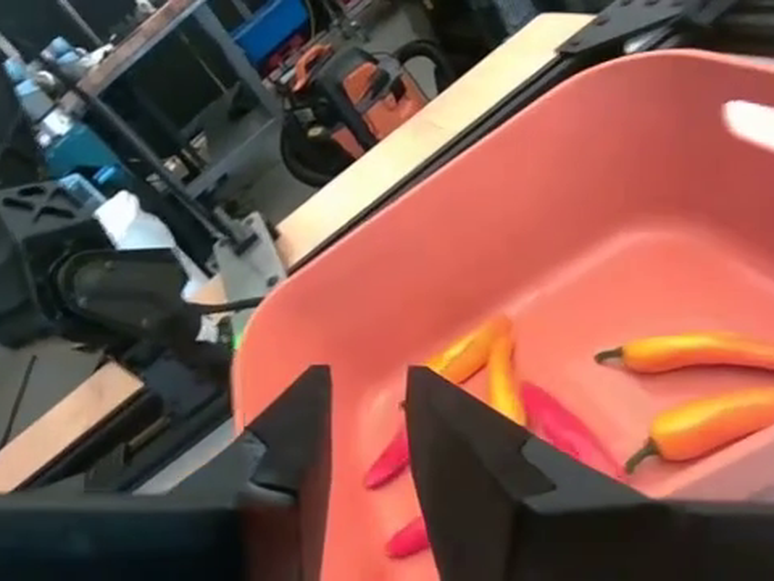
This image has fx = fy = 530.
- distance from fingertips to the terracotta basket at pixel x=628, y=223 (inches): 7.4
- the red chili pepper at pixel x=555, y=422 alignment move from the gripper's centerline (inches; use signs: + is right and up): 3.0, -2.2
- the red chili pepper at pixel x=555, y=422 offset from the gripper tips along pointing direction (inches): 2.8
